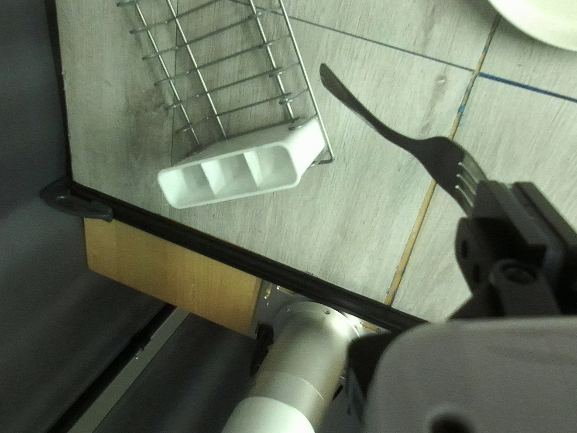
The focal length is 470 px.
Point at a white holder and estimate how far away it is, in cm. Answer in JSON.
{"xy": [255, 163], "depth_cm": 44.7}
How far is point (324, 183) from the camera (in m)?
0.537
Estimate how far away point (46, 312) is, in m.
0.685
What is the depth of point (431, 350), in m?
0.076
